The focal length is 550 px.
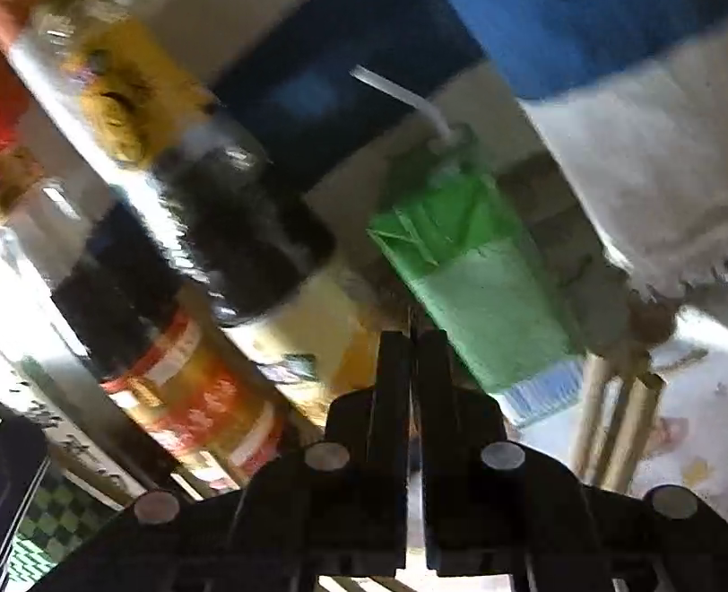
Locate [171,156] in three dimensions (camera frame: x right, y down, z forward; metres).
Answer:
(-0.066, -0.045, 0.174)

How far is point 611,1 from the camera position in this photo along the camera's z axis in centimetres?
8.0

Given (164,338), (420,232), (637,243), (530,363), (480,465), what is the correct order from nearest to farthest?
(480,465), (637,243), (420,232), (530,363), (164,338)

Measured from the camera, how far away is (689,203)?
100mm

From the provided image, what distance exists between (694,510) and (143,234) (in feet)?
0.854

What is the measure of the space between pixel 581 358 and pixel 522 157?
8.5cm

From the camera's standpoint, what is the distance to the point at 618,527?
0.233ft

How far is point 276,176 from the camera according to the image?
0.641ft

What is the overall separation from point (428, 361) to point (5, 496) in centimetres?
13.4

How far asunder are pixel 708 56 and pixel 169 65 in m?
0.167

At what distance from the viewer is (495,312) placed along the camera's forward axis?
0.185 m

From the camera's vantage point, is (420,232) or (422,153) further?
(422,153)

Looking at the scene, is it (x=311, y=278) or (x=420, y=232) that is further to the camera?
(x=311, y=278)

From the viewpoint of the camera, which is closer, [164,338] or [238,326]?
[238,326]

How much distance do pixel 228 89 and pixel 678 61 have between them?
0.568 ft

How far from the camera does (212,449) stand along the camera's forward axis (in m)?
0.267

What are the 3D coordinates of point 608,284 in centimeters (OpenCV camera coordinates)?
(11.1, -0.3, 23.5)

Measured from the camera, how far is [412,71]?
0.639 ft

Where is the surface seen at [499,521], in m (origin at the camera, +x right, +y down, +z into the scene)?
(0.020, 0.035, 0.077)

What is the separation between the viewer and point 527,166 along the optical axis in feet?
0.736

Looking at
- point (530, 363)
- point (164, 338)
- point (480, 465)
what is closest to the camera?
point (480, 465)

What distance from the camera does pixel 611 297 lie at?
0.749 ft

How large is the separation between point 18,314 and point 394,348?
11.09 inches
